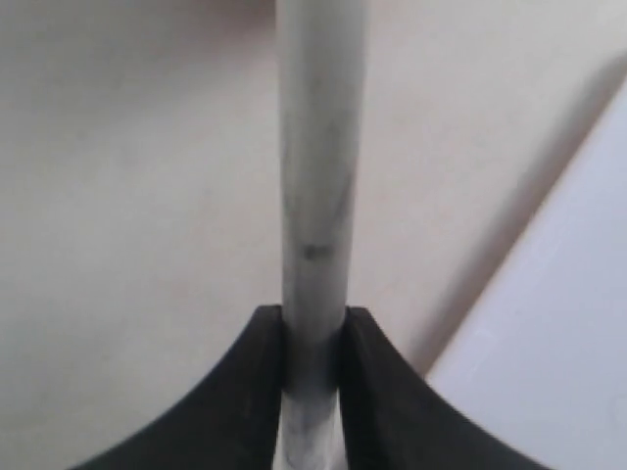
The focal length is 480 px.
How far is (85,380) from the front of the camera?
21.1cm

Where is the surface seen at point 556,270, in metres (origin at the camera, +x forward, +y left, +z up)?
(0.204, -0.103, -0.024)

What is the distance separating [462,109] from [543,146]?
0.121 feet

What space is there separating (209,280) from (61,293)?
64 mm

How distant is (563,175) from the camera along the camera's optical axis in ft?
0.66

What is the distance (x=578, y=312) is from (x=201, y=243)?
0.16m

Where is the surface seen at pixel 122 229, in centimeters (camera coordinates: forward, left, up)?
(20.8, 8.1, -0.7)

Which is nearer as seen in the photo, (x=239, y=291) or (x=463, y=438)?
(x=463, y=438)

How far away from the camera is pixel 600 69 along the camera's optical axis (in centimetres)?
20.2

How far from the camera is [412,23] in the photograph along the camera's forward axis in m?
0.20

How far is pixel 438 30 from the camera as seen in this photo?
0.666 feet

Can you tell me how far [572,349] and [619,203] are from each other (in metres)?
0.06

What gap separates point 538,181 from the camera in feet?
0.67

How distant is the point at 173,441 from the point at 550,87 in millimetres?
200

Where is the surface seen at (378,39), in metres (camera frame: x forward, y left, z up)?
(0.204, -0.028, 0.073)

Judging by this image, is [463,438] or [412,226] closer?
[463,438]

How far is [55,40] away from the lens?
206mm

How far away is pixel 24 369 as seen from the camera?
0.21 metres

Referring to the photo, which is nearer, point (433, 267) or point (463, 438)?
point (463, 438)

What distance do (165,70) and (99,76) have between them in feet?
0.09

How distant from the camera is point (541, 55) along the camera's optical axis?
202 millimetres
